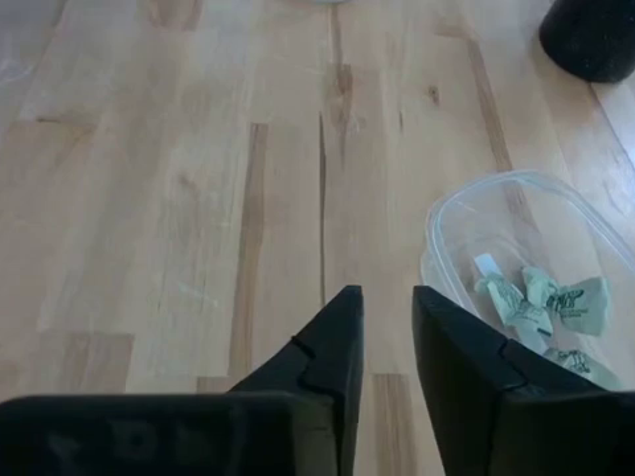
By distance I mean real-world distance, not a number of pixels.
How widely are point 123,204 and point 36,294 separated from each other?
59mm

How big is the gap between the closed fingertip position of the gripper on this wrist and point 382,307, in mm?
120

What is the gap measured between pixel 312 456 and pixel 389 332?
0.182m

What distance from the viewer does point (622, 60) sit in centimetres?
31.5

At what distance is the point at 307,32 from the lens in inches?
12.77

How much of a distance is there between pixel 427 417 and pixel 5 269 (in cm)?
21.3

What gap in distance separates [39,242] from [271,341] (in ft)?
0.413

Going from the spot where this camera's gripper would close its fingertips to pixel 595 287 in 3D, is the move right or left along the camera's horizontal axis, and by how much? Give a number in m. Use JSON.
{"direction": "right", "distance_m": 0.126}

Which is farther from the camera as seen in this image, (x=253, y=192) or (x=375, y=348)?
(x=253, y=192)

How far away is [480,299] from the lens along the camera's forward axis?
232 millimetres

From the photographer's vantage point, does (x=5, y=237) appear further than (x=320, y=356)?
Yes

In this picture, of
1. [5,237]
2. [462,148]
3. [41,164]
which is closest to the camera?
[5,237]

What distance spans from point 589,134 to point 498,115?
0.073 metres

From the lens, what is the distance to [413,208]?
258 mm

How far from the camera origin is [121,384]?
0.649 feet

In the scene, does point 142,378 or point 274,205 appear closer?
point 142,378

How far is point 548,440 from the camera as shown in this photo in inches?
1.78

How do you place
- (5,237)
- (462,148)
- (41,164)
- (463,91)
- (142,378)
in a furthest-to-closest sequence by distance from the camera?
(463,91) → (462,148) → (41,164) → (5,237) → (142,378)

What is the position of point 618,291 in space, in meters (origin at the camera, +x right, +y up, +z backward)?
(0.182, -0.032, -0.244)

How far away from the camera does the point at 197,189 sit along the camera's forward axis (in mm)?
249

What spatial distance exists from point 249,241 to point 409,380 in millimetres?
110

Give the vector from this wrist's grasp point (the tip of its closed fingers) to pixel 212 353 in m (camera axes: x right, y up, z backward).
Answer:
(-0.069, -0.036, -0.100)

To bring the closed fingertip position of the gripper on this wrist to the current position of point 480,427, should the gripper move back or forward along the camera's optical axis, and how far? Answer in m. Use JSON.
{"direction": "back", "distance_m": 0.044}

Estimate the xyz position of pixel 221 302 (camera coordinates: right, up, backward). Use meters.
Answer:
(-0.047, -0.032, -0.220)

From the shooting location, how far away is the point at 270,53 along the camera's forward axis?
309mm

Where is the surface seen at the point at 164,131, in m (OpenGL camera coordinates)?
(-0.091, 0.064, -0.266)

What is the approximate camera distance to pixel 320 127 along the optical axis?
0.281 metres
